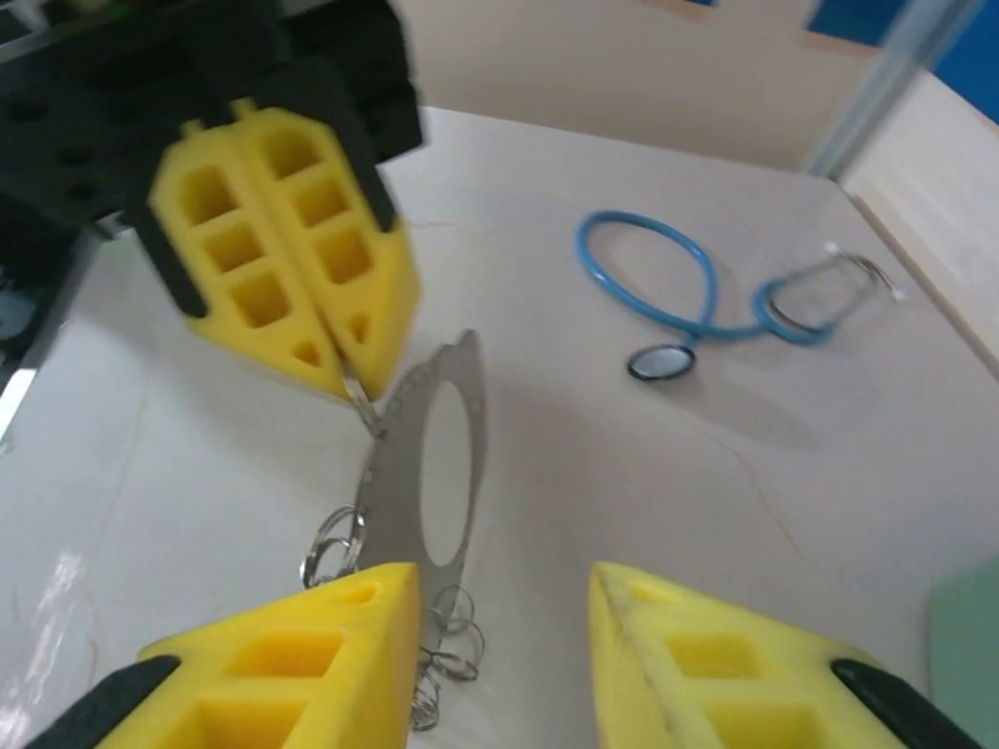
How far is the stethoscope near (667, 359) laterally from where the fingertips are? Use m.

0.110 right

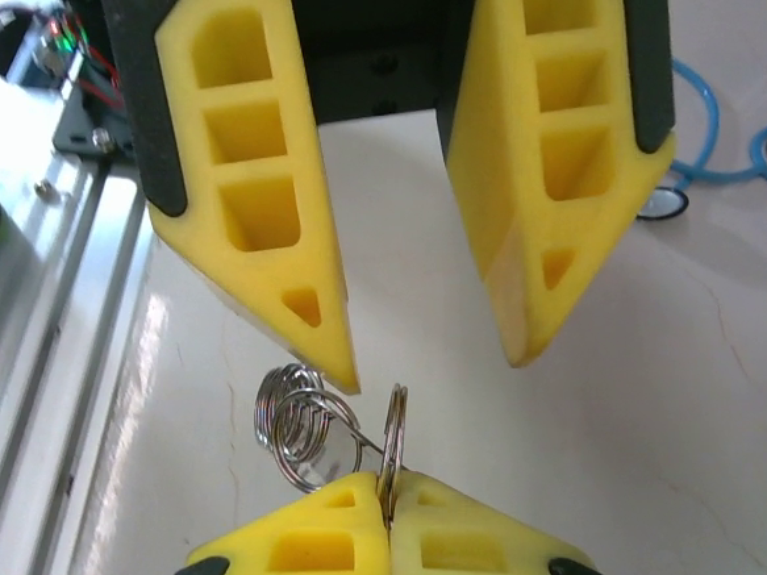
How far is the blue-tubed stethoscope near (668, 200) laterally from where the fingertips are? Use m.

0.217 right

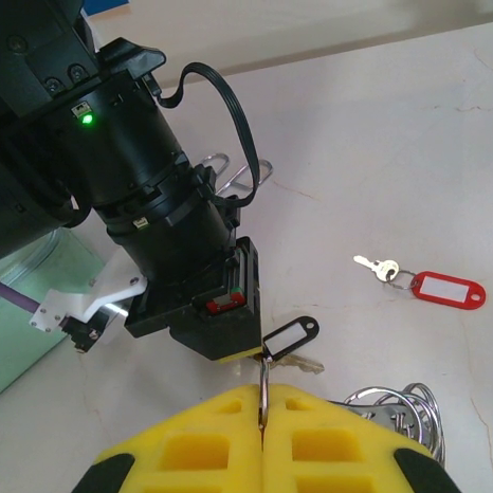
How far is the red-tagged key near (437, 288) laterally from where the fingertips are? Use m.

0.124 right

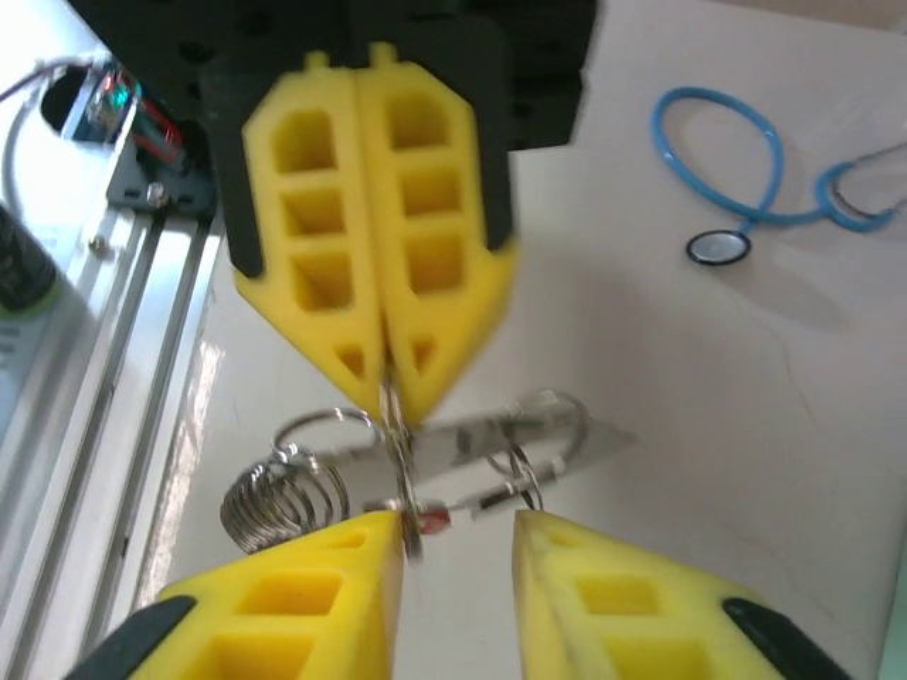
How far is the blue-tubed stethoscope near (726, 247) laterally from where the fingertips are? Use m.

0.203 right

